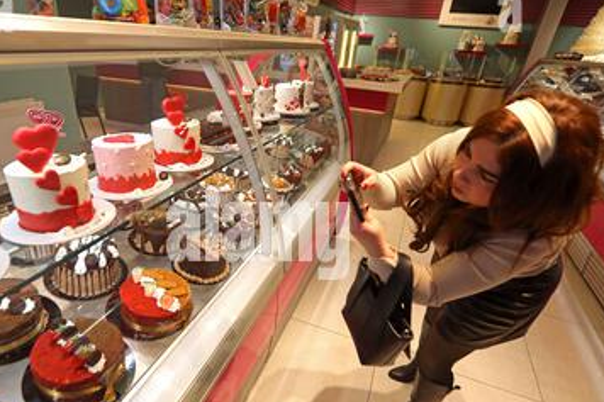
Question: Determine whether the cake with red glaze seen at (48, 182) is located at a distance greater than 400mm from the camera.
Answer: yes

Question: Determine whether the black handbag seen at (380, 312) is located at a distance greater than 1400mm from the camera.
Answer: no

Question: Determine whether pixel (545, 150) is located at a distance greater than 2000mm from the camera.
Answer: no

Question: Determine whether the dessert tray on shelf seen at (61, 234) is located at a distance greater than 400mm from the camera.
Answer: yes

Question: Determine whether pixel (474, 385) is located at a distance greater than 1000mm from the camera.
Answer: yes

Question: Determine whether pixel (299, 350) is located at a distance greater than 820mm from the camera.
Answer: yes

